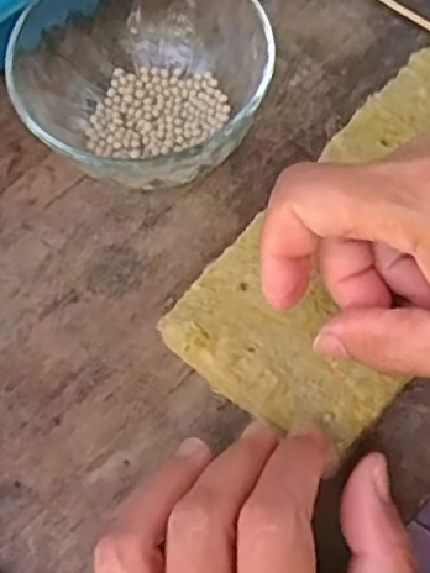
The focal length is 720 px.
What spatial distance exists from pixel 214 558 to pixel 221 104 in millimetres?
173

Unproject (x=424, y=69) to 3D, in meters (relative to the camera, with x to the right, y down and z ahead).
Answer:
(0.079, -0.082, 0.271)

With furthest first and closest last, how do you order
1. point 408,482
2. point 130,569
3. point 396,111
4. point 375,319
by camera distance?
1. point 396,111
2. point 408,482
3. point 375,319
4. point 130,569

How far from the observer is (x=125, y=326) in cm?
26.2

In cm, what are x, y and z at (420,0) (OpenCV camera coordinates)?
(8.9, -12.3, 31.0)

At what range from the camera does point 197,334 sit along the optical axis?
0.24m

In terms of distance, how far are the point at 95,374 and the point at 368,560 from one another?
0.11 meters

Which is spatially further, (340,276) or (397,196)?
(340,276)

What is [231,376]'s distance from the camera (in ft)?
0.76

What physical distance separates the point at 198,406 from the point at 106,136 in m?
0.11

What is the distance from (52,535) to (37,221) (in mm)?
116

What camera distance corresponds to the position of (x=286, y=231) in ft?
0.67

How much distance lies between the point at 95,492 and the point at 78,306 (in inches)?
2.64

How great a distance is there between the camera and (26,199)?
0.937 ft

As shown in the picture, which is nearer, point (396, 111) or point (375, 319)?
point (375, 319)

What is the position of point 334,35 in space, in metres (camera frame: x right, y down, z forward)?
(0.051, -0.107, 0.308)

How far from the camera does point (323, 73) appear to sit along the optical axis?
30.1cm

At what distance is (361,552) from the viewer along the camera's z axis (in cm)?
19.6

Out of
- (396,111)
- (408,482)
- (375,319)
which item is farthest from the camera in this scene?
(396,111)

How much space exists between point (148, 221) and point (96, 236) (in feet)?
0.07

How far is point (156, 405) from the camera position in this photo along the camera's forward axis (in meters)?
0.25

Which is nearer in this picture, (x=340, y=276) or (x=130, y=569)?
(x=130, y=569)

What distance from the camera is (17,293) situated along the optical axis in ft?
0.89
